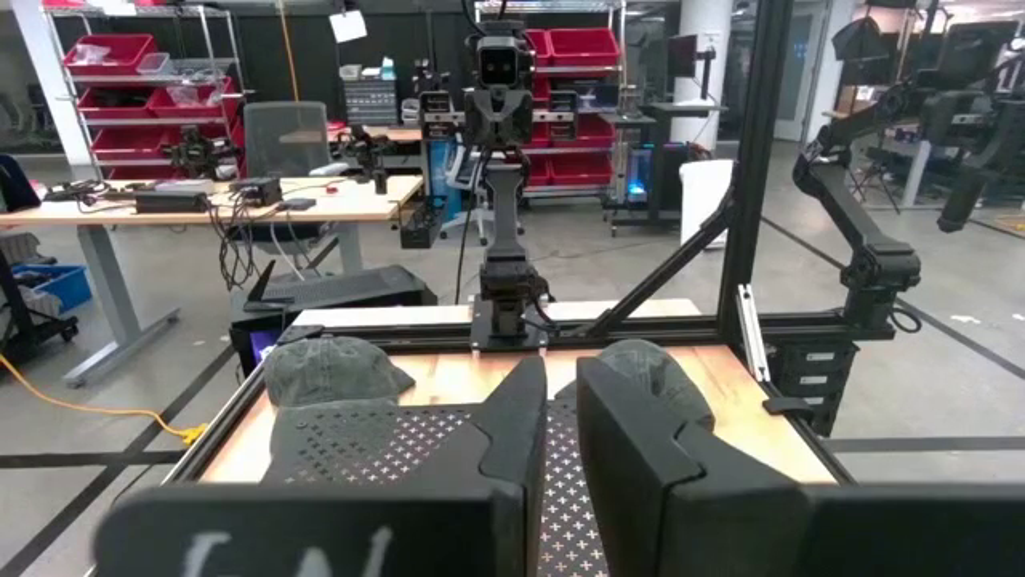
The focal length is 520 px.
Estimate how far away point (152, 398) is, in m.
2.236
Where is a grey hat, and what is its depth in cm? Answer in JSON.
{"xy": [332, 369], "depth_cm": 67.6}
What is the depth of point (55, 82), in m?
4.277
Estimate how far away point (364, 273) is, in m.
1.670
